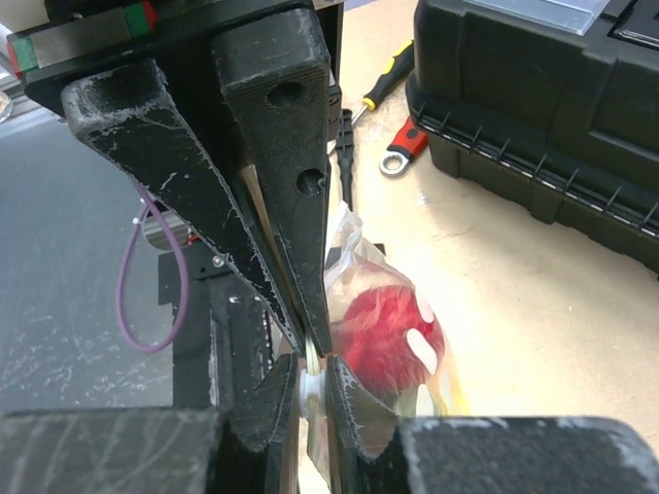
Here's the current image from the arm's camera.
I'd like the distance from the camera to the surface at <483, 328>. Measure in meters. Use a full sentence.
The surface at <483, 328> sits 0.417 m from the camera.
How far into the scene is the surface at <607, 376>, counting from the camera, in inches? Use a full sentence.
The distance from the camera to the surface at <607, 376> is 14.8 in.
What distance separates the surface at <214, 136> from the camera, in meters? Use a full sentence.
In this image, the depth of the surface at <214, 136> is roughly 0.110 m.
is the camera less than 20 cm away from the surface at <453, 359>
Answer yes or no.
no
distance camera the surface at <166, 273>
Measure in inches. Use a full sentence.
The surface at <166, 273> sits 20.7 in from the camera.
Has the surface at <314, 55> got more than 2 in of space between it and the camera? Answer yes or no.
yes
